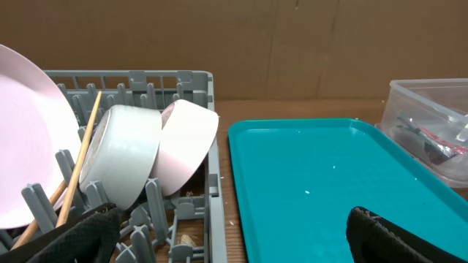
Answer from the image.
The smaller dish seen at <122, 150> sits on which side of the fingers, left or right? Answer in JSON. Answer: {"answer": "left"}
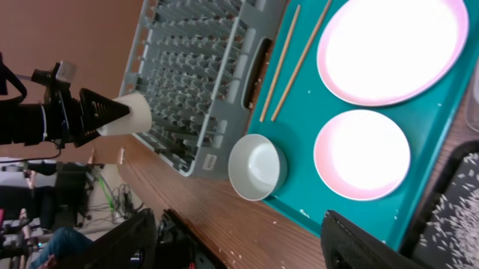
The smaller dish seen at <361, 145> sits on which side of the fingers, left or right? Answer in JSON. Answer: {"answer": "right"}
